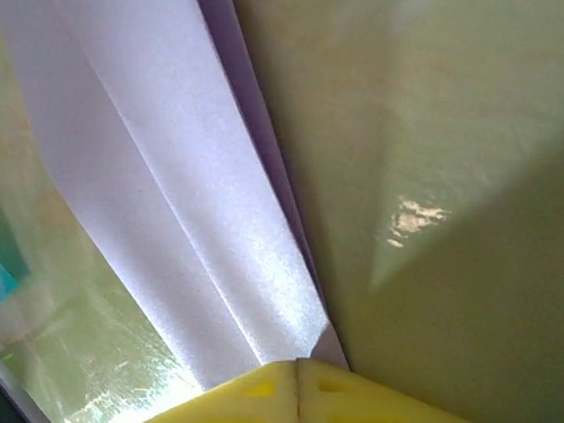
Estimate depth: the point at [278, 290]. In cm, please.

Approximately 9.3 cm

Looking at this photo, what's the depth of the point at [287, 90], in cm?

Approximately 7.5 cm

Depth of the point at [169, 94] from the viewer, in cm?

Approximately 9.6 cm

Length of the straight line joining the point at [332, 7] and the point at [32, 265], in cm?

Approximately 16.9 cm

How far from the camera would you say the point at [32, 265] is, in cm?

Approximately 19.3 cm

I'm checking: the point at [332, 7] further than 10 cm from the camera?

No

